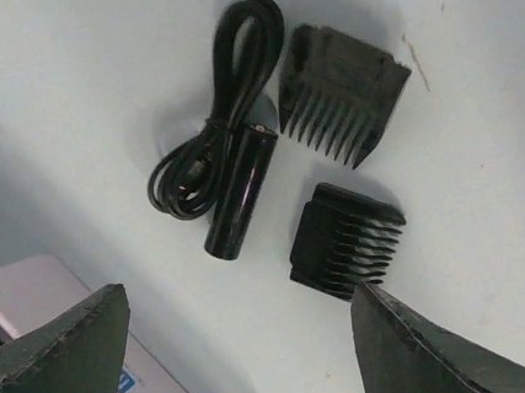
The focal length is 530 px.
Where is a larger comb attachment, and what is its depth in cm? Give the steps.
Location: (343, 77)
Edge pixels: (283, 71), (389, 118)
Apparent span = sqrt((389 - 283)^2 + (118 - 71)^2) = 116 px
Real span: about 4.9 cm
Depth = focal length * real span / apparent span = 530 * 4.9 / 116 = 22.4 cm
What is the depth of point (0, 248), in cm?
34.3
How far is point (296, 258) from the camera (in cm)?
25.3
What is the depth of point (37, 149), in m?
0.312
